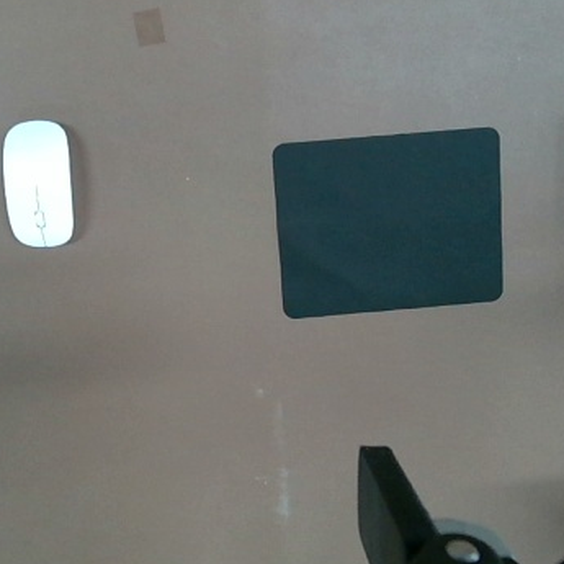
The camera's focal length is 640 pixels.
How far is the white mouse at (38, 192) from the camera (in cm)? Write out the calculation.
Physical span ≈ 11.2 cm
Endpoints: (33, 121), (42, 246)
Span in the image = √((42 − 33)² + (246 − 121)²) = 125 px
Distance from the camera = focal length × physical span / span in the image = 640 × 11.2 / 125 = 57.3 cm
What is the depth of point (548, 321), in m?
0.598
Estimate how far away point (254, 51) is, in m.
0.554
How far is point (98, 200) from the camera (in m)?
0.573
